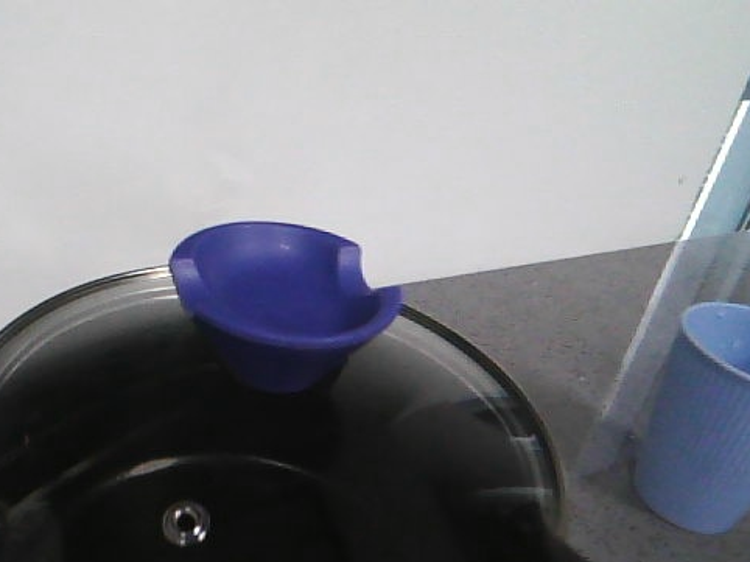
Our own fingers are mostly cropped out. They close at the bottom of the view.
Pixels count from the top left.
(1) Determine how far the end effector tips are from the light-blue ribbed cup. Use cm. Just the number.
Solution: 34.6
